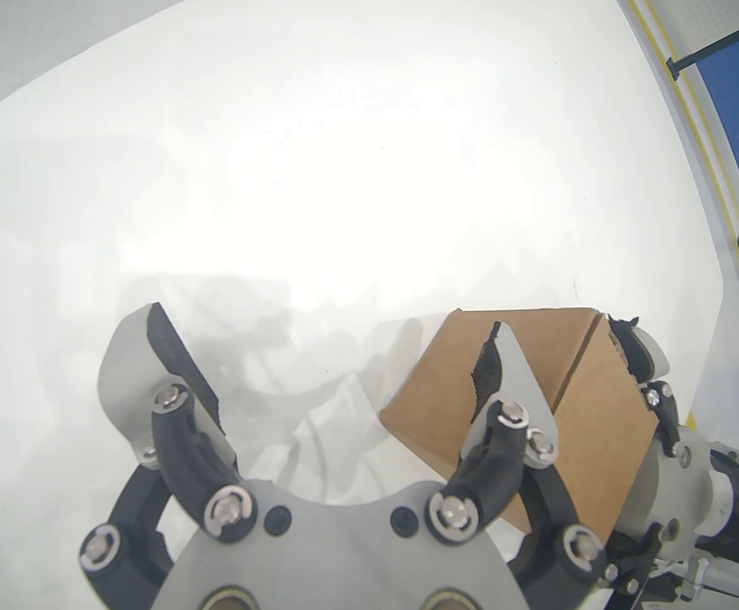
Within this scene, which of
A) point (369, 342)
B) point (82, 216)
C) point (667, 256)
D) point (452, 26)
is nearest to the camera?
point (82, 216)

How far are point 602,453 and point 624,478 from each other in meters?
0.022

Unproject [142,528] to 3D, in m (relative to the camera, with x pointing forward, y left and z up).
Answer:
(0.064, 0.056, -0.056)

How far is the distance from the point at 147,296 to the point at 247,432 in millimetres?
70

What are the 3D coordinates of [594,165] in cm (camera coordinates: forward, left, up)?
(26.3, -19.5, 12.0)

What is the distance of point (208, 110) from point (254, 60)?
0.034 m

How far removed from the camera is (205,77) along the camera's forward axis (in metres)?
0.117

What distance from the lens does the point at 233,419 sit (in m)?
0.121

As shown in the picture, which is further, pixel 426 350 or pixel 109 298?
pixel 426 350

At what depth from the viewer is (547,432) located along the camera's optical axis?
0.280ft

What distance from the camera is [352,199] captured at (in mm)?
151

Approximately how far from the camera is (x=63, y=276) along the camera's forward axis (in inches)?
3.67

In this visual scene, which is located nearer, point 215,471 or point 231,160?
point 215,471

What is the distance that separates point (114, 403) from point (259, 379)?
5.8 centimetres

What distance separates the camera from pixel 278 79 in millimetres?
133

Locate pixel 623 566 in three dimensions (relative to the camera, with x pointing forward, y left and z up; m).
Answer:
(0.142, -0.132, -0.134)

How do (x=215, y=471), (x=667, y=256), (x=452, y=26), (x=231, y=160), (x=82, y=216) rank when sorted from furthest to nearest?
(x=667, y=256) > (x=452, y=26) > (x=231, y=160) > (x=82, y=216) > (x=215, y=471)

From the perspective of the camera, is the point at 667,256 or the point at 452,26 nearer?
the point at 452,26

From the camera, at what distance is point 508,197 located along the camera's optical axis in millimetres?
207

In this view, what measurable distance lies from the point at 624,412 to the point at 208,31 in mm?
247

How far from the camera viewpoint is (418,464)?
0.547ft

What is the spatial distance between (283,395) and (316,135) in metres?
0.125

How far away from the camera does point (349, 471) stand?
0.480 feet
